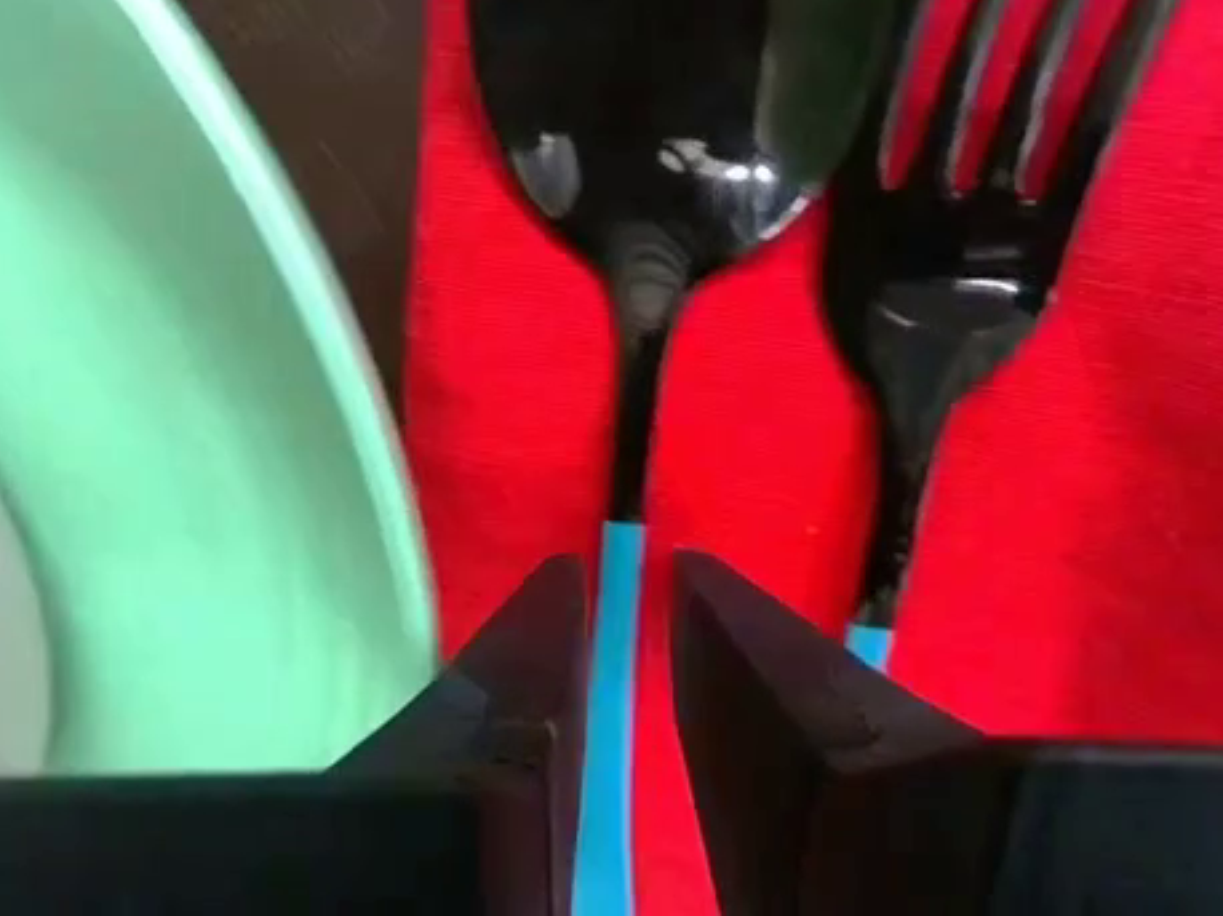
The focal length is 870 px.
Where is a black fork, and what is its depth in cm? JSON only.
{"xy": [941, 252], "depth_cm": 9.1}
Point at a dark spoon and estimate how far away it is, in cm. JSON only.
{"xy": [674, 65], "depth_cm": 8.9}
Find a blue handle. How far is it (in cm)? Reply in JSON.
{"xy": [604, 826], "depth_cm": 12.1}
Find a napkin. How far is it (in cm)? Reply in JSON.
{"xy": [1144, 580], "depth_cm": 9.7}
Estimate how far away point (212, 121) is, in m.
0.098
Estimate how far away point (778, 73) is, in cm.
8.7
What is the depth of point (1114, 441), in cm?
9.4
